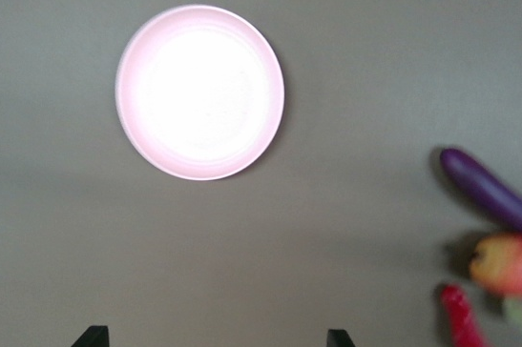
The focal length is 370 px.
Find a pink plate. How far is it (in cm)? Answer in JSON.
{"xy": [201, 93], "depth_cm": 45.1}
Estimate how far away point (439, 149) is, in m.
0.45
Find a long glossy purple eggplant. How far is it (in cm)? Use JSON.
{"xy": [470, 176], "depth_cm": 42.1}
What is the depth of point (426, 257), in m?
0.49
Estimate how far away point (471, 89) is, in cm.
43.4
